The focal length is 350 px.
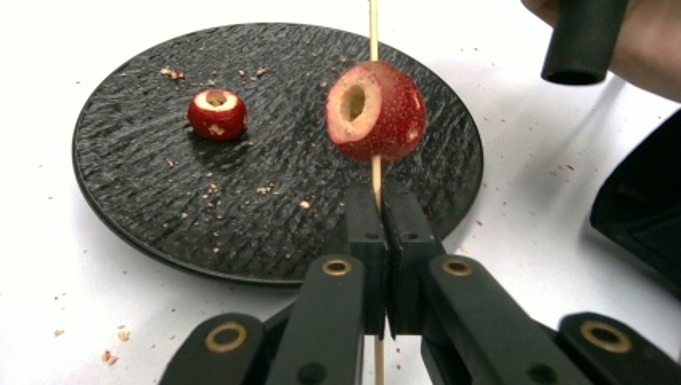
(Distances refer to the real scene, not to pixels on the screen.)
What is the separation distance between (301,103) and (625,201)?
18.4cm

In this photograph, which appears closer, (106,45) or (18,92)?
(18,92)

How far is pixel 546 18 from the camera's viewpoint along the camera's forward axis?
0.524 ft

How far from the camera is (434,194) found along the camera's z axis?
169 millimetres

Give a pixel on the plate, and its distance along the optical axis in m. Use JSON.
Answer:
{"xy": [265, 217], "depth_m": 0.155}

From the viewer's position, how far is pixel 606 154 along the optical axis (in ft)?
0.778

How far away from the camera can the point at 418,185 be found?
17.6 cm

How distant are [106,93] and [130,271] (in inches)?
3.92

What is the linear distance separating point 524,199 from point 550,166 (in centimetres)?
4.3

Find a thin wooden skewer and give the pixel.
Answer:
[376,178]

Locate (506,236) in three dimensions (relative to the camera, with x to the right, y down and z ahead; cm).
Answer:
(8.6, 2.3, 18.0)

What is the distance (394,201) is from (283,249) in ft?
0.202

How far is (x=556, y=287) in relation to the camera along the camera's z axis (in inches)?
6.43

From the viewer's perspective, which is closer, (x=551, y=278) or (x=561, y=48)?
(x=561, y=48)

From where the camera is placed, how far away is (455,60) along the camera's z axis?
0.989ft

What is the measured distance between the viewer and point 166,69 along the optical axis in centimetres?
20.8

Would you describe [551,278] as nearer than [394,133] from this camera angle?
No

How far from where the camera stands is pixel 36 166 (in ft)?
0.568

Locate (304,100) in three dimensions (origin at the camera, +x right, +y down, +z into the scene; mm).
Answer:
(-23, -59, 221)
